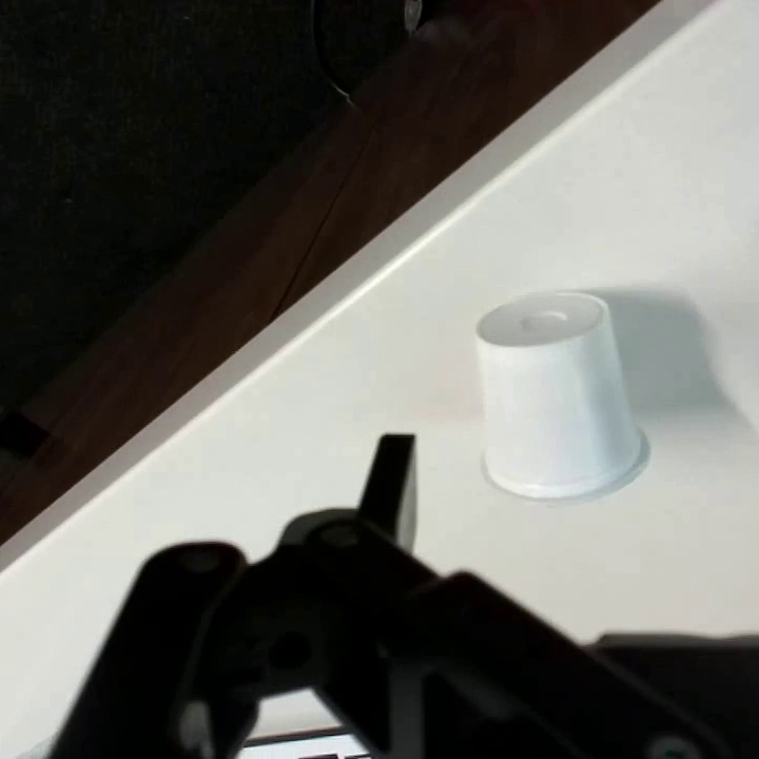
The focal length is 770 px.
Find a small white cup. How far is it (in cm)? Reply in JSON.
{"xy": [567, 449], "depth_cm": 20.9}
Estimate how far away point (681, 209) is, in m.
0.213
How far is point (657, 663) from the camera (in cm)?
9.0
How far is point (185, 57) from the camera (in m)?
1.028
